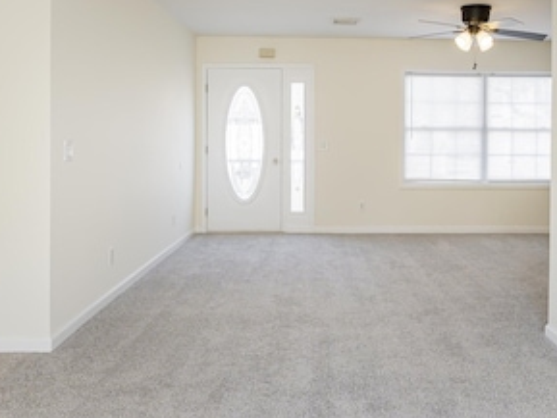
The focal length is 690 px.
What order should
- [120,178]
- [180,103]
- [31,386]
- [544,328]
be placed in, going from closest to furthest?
[31,386] < [544,328] < [120,178] < [180,103]

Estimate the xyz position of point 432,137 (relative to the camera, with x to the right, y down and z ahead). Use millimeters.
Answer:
(1928, -891, 8472)

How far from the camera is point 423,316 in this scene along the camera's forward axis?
15.0 ft

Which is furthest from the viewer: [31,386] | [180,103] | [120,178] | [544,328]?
[180,103]

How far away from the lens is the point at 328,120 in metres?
8.35

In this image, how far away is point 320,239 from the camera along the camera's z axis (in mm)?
7929

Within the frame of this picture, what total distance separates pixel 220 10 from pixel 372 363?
162 inches

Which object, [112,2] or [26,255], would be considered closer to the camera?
[26,255]

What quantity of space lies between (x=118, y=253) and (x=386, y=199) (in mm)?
4047

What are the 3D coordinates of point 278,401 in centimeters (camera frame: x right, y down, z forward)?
(1, 85, 316)

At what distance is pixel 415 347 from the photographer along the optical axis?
3909 millimetres

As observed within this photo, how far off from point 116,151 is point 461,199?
4736 mm

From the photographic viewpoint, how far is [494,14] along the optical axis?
6317 millimetres

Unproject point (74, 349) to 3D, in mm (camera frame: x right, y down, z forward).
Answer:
(-1117, 768, 4032)

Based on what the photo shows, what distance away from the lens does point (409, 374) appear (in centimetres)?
347

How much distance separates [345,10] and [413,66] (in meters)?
2.15

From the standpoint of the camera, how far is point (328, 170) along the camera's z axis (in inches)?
332

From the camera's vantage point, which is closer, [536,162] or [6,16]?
[6,16]

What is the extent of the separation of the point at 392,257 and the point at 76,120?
3547 millimetres

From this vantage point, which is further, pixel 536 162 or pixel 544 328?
pixel 536 162

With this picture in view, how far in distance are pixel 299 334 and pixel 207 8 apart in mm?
3570

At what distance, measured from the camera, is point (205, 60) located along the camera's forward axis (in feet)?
27.3

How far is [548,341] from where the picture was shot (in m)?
3.98
